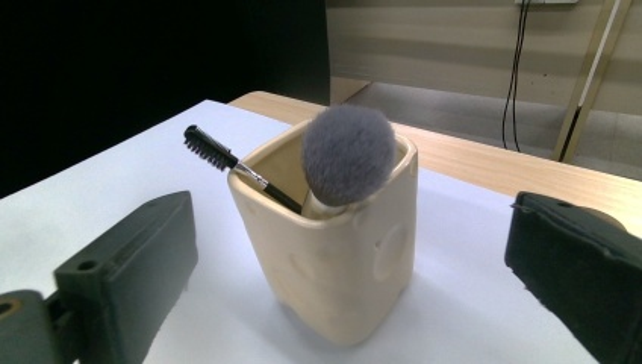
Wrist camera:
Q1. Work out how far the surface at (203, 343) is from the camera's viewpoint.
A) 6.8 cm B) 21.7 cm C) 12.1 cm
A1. B

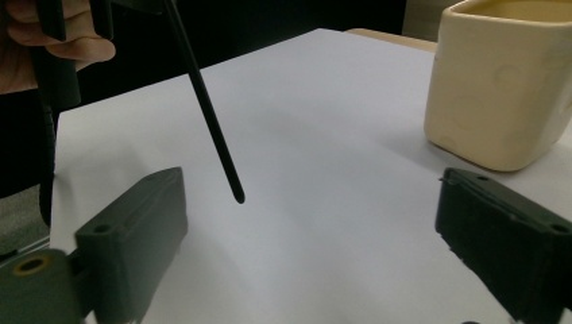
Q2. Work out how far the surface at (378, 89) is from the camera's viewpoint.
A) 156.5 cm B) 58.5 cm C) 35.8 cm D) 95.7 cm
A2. C

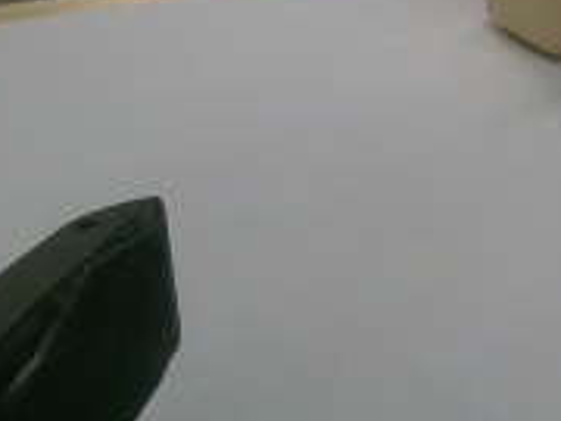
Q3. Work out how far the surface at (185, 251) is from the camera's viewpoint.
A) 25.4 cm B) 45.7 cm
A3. A

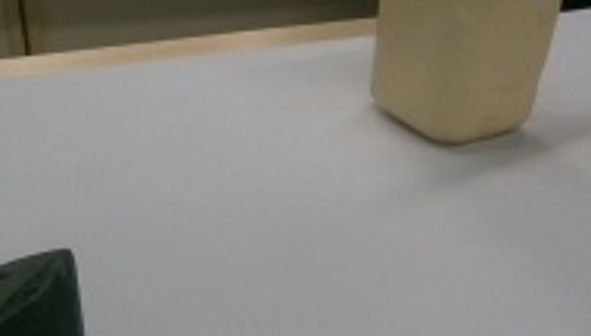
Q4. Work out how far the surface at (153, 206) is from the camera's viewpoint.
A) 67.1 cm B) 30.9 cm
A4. B

